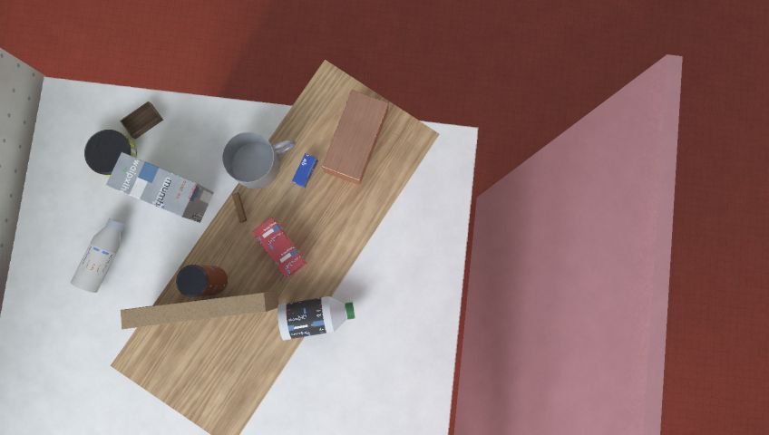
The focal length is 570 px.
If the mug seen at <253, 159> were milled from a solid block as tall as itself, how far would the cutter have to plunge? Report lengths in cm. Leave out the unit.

7.1

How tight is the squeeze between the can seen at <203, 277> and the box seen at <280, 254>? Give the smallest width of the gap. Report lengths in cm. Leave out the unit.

8.8

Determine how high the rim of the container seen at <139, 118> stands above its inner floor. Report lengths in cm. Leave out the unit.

1.7

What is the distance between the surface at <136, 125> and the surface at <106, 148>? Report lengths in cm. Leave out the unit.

7.2

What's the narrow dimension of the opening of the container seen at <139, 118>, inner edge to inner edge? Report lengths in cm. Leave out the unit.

3.4

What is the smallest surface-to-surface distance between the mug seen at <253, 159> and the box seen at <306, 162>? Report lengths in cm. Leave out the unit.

2.3

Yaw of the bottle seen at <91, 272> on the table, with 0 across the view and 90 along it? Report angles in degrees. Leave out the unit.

66

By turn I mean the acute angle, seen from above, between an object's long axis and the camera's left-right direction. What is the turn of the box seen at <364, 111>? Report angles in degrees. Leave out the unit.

70

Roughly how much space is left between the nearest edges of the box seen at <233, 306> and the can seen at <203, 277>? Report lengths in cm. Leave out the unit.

0.6

